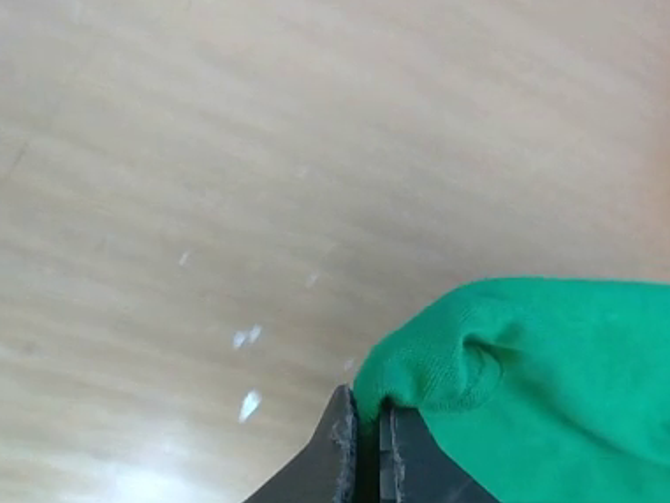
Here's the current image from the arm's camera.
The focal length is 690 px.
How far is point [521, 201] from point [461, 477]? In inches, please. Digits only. 17.7
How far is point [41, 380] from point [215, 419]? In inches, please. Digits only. 3.9
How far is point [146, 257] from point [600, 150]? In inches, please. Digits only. 14.3
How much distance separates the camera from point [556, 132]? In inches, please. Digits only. 21.3
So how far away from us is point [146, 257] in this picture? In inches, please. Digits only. 16.5
